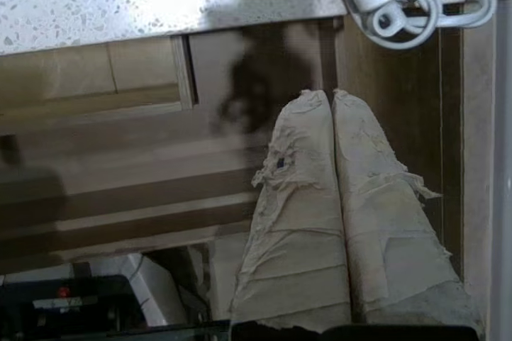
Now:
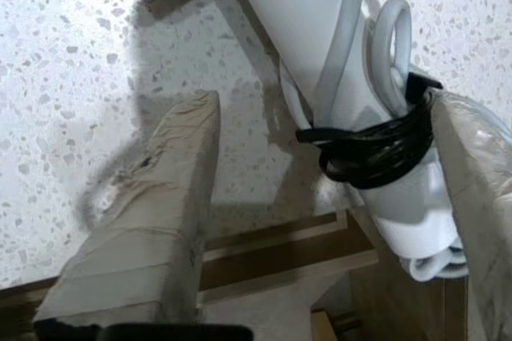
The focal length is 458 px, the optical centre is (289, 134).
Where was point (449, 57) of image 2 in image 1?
out of view
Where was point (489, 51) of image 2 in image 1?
out of view
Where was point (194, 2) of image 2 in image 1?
out of view
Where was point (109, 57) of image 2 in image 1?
out of view
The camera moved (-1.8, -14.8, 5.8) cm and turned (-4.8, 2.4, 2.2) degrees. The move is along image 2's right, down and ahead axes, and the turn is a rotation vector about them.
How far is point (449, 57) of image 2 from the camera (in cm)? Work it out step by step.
Same point in image 1: out of view, so can't triangulate
Depth by eye ≈ 23.5 cm
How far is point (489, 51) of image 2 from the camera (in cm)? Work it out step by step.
Same point in image 1: out of view, so can't triangulate
Depth by eye ≈ 23.8 cm
